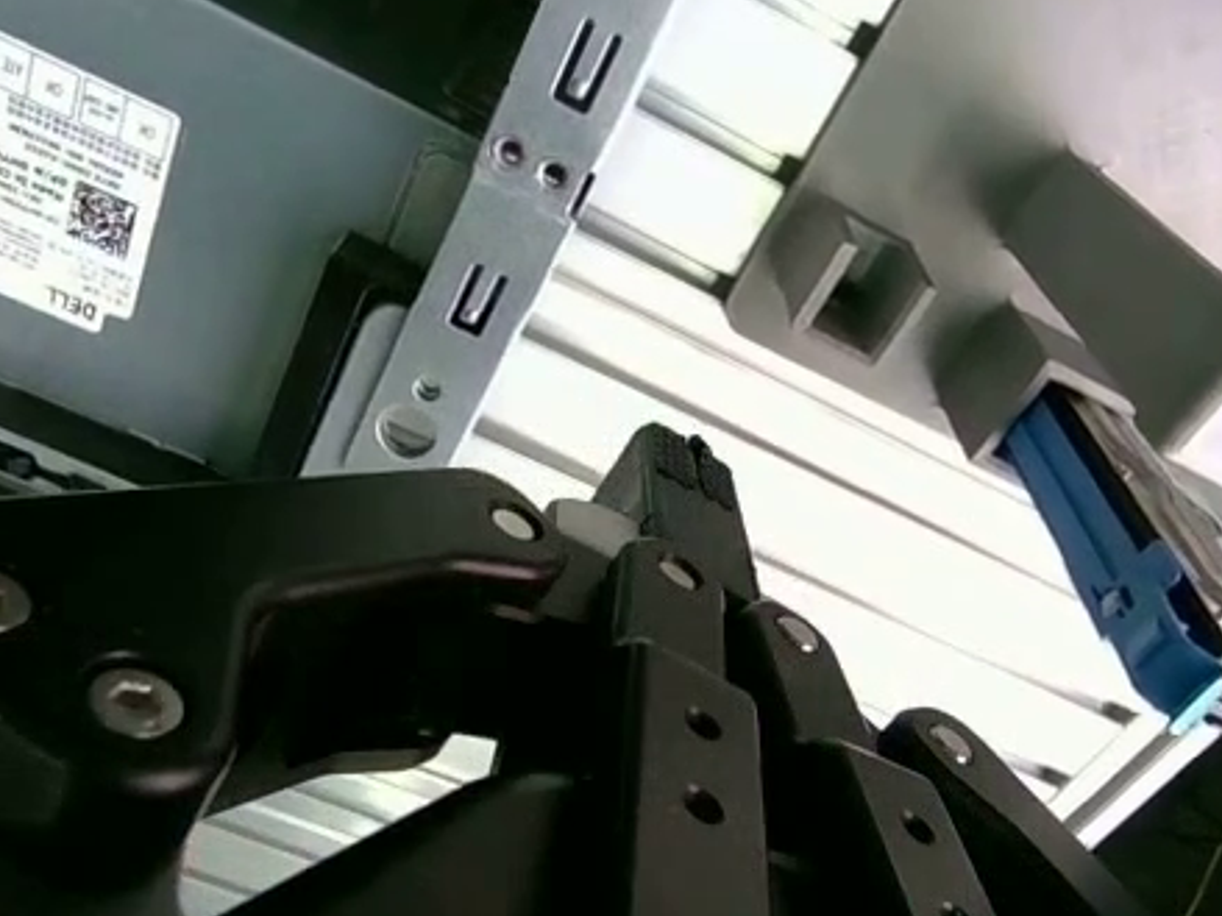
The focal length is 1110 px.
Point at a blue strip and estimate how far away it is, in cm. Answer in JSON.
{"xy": [1125, 580], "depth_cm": 25.1}
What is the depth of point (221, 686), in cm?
7.7
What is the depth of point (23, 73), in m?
0.168
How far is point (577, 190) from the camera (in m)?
0.161
